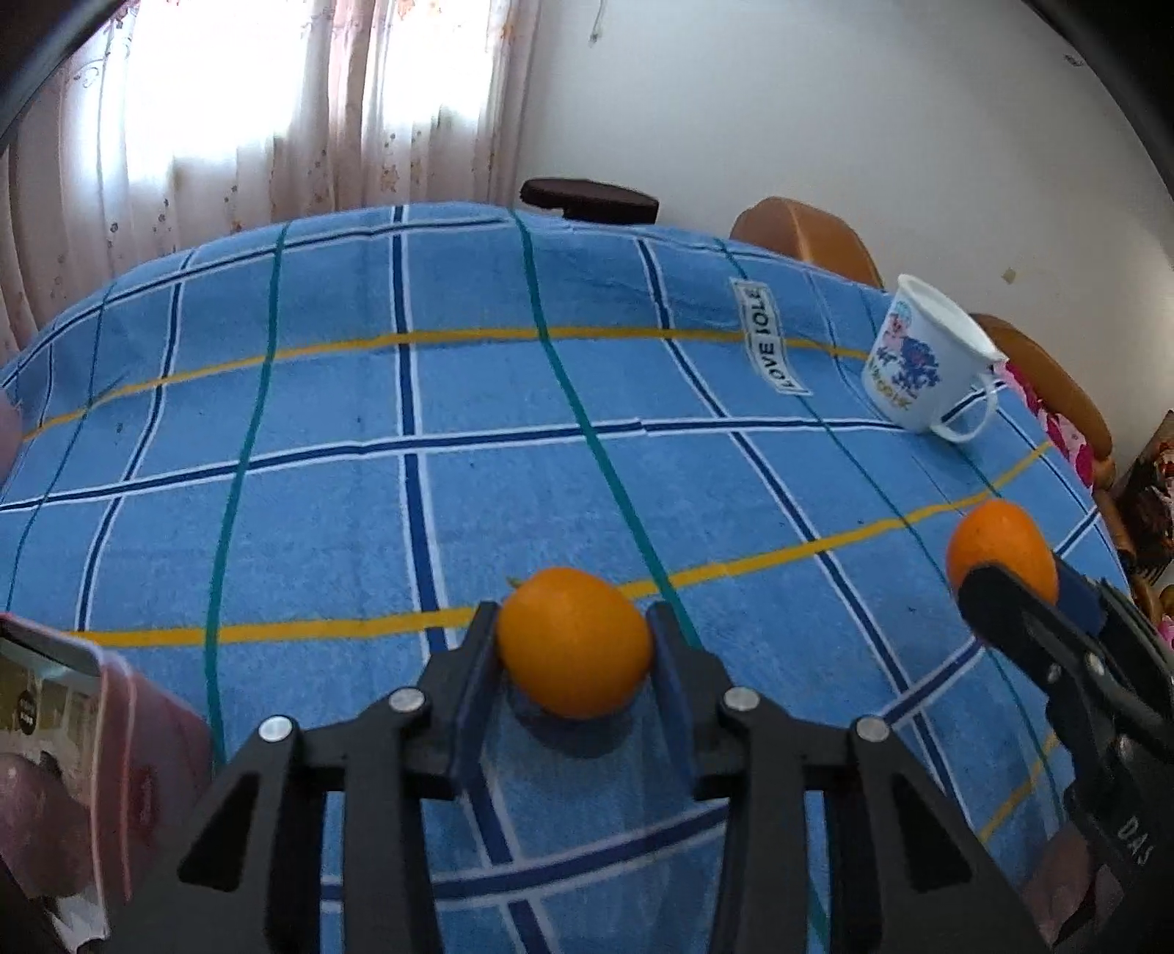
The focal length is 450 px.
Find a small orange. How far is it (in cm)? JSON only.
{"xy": [576, 641], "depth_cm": 9.7}
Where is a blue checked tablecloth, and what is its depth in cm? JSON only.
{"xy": [515, 456], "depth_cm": 17.9}
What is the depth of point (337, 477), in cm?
15.8
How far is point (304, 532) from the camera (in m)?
0.14
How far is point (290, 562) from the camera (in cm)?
13.0
